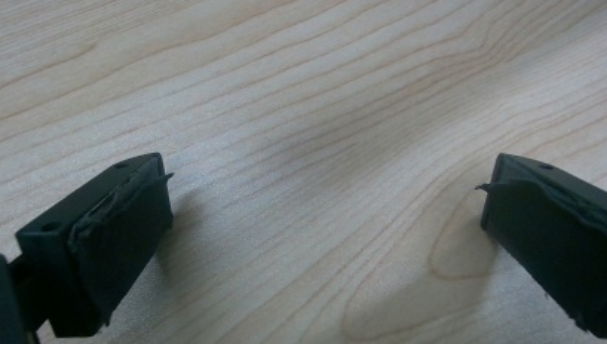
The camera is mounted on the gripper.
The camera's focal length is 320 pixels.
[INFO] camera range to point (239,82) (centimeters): 12.6
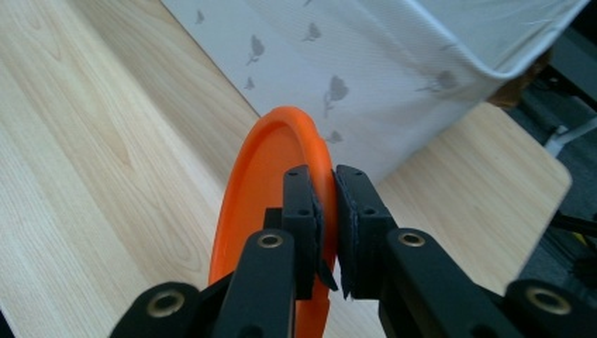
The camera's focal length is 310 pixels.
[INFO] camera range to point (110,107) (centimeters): 30.2
